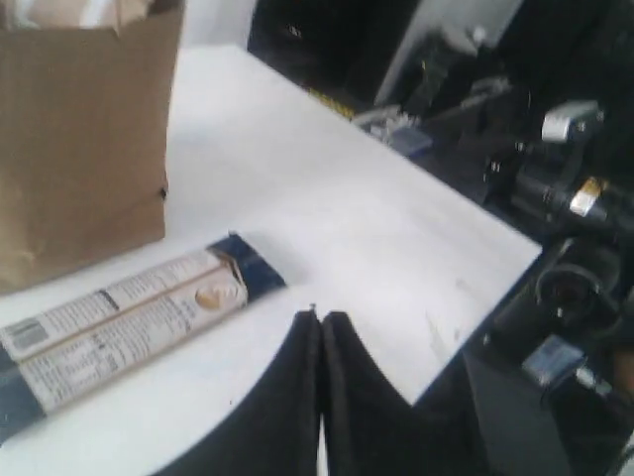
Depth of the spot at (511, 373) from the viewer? It's 51.4 cm away.
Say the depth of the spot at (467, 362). Maybe 51.1 cm.
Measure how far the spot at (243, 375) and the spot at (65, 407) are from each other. Approximately 14.0 cm.
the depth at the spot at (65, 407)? Maybe 37.7 cm.
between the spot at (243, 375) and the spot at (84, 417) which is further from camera It would be the spot at (243, 375).
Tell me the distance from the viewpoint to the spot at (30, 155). Maybe 35.1 cm.
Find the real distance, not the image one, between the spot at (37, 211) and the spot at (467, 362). It comes to 42.5 cm.
